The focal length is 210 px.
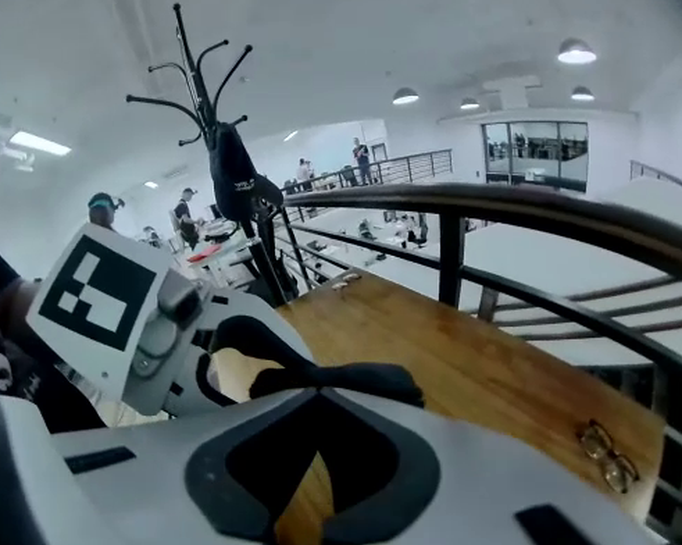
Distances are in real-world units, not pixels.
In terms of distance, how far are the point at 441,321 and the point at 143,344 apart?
0.546 m

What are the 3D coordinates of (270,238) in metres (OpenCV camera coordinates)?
(-0.434, -0.215, 1.238)

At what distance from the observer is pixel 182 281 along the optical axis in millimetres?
107

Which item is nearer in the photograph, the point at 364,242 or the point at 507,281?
the point at 507,281

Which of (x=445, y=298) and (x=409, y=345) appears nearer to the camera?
(x=409, y=345)

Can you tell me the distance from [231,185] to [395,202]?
47.9cm

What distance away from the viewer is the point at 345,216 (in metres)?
5.038

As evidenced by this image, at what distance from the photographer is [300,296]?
0.743 metres

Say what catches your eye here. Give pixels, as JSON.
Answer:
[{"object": "coat stand", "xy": [217, 106]}]

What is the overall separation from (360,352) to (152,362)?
0.426 metres

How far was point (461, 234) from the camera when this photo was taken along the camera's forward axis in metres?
0.515

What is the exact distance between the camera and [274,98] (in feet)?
10.480

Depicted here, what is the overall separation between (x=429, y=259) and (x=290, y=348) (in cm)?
59.3

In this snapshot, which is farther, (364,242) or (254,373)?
(364,242)

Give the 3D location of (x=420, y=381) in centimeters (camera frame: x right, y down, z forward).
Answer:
(15.6, 20.7, 36.4)

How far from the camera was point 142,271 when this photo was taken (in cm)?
8.9

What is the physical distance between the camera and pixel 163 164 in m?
2.927

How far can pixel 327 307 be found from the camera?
0.645 metres
